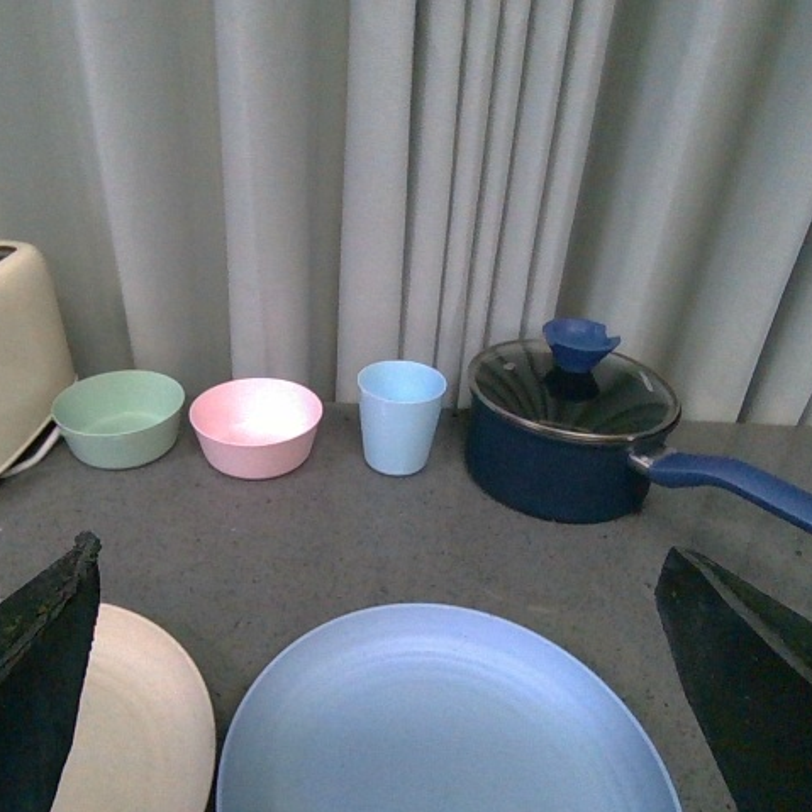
- the cream plate at (x=141, y=758) gripper-relative location (inches; count right and up and forward as positive): (-4.0, -10.5, 5.6)
- the light blue plate at (x=402, y=707) distance (gripper tips) (inches): 12.7
